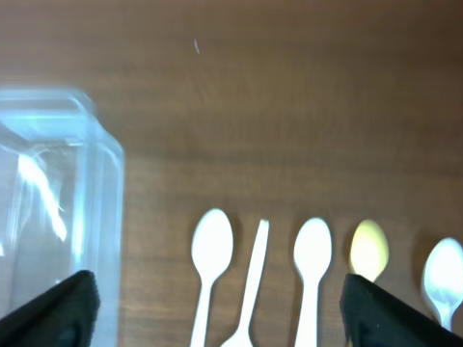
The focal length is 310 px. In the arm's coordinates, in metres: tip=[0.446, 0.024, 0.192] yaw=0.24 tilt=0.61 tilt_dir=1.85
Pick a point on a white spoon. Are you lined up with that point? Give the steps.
White spoon: at (212, 242)
Going straight down, the gripper lands at: (225, 248)
Offset right in the picture ~ -0.012 m
Offset up in the picture ~ 0.006 m
Picture right, in the arm's axes = (cos(yaw), sin(yaw)) = (cos(0.24), sin(0.24)) = (0.971, 0.238)
Picture up, in the arm's axes = (-sin(yaw), cos(yaw)) = (-0.238, 0.971)
Move = offset right * picture right + offset up * picture up = -0.012 * (0.971, 0.238) + 0.006 * (-0.238, 0.971) = (-0.013, 0.003) m
Target = tip + move = (0.446, 0.024) + (-0.013, 0.003) = (0.433, 0.027) m
Distance to move = sqrt((-0.013)**2 + 0.003**2) = 0.013 m
Lined up (within 0.02 m)? 0.013 < 0.02, so yes
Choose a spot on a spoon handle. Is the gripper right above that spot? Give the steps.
Spoon handle: at (199, 332)
Going straight down, the gripper lands at: (225, 248)
Offset right in the picture ~ -0.024 m
Offset up in the picture ~ -0.076 m
Picture right, in the arm's axes = (cos(yaw), sin(yaw)) = (cos(0.24), sin(0.24)) = (0.971, 0.238)
Picture up, in the arm's axes = (-sin(yaw), cos(yaw)) = (-0.238, 0.971)
Move = offset right * picture right + offset up * picture up = -0.024 * (0.971, 0.238) + (-0.076) * (-0.238, 0.971) = (-0.005, -0.080) m
Target = tip + move = (0.446, 0.024) + (-0.005, -0.080) = (0.441, -0.056) m
Distance to move = sqrt((-0.005)**2 + (-0.080)**2) = 0.080 m
Lined up (within 0.02 m)? 0.080 >= 0.02, so no
